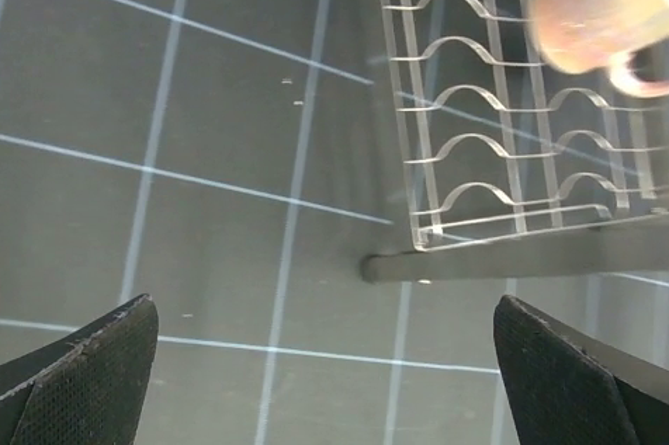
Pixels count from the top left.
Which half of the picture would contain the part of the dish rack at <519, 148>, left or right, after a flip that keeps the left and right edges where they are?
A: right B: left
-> A
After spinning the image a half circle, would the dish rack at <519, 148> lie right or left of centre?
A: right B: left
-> B
